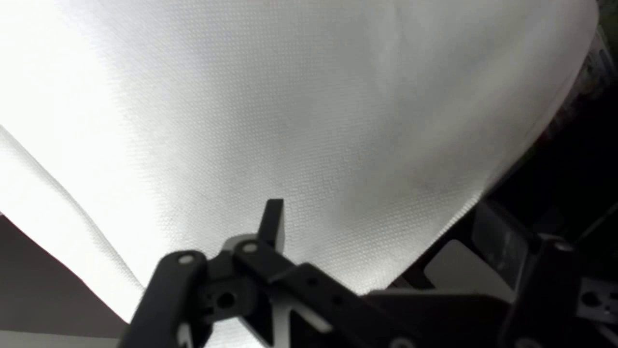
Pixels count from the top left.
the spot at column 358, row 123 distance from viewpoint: 20.0 cm
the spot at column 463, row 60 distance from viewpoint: 19.8 cm
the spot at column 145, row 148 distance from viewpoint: 20.8 cm
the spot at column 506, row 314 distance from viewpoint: 8.2 cm
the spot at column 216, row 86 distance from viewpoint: 20.2 cm
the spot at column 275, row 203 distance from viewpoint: 14.8 cm
